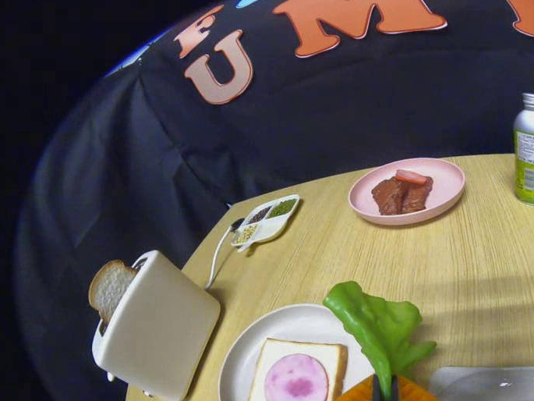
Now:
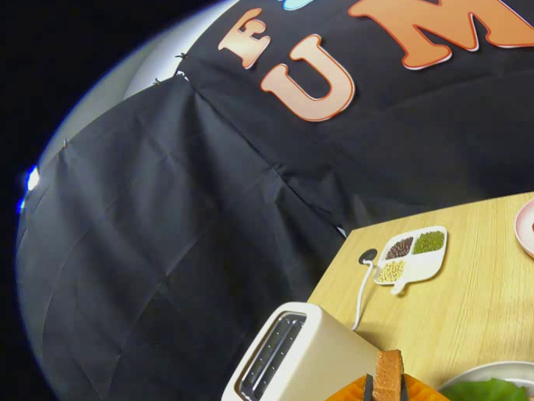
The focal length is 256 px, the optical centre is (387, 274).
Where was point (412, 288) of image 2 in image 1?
[259, 248]
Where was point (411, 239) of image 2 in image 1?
[270, 207]
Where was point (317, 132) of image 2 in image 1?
[219, 114]
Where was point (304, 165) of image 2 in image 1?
[202, 144]
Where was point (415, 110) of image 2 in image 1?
[297, 92]
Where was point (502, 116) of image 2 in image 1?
[373, 96]
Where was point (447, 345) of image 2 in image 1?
[271, 294]
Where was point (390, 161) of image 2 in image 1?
[272, 138]
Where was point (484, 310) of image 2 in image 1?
[306, 263]
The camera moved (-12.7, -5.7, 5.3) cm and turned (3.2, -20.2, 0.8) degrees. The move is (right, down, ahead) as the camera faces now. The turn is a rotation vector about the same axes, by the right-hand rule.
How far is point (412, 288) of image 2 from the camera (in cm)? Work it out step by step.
In image 1: (259, 248)
Lens distortion: too large to triangulate
Depth ~ 46.8 cm
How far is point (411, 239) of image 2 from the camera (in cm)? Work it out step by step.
In image 1: (270, 207)
Lens distortion: too large to triangulate
Depth ~ 56.2 cm
